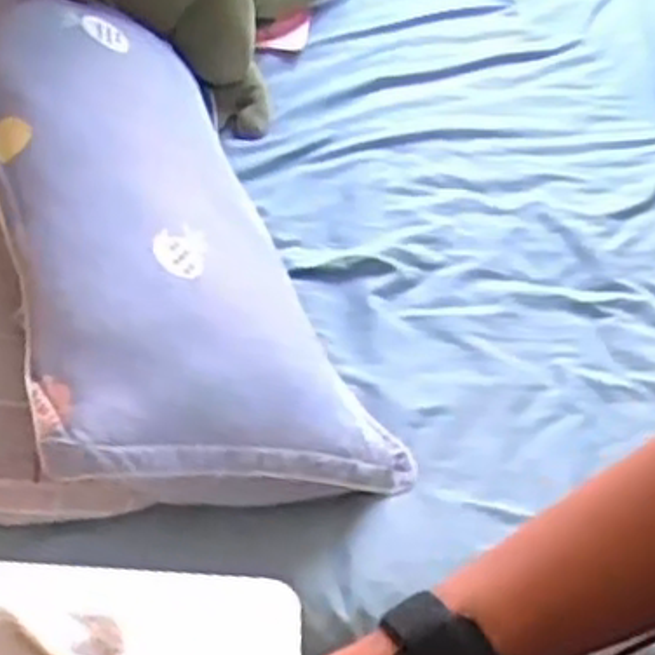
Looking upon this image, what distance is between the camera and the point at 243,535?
107.8cm

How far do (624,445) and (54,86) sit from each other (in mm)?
711

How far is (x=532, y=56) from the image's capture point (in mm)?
1723

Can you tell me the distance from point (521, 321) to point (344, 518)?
1.234 ft

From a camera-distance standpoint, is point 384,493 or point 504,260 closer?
point 384,493

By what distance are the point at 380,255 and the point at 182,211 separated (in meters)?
0.354

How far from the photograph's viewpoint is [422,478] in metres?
1.165

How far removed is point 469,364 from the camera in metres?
1.278

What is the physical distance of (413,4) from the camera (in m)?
1.820

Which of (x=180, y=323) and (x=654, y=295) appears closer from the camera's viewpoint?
(x=180, y=323)

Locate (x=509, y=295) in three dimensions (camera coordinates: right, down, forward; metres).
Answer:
(0.215, -0.039, 1.377)

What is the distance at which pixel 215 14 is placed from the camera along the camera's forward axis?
4.978 ft

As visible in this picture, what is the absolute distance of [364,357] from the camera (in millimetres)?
1280

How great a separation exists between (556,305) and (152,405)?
1.981 feet

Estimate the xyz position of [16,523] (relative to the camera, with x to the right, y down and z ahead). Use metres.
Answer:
(-0.283, 0.179, 1.010)

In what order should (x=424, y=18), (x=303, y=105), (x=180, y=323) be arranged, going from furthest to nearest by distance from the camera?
(x=424, y=18) → (x=303, y=105) → (x=180, y=323)

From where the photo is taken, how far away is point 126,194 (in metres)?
1.022

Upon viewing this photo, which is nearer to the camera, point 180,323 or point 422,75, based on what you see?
point 180,323

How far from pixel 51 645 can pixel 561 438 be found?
0.720 m

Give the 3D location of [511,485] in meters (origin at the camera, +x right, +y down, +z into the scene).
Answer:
(0.185, 0.160, 1.182)

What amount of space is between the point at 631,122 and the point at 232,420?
0.902m

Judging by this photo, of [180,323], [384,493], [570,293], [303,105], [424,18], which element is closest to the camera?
[180,323]

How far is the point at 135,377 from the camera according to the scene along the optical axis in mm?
940
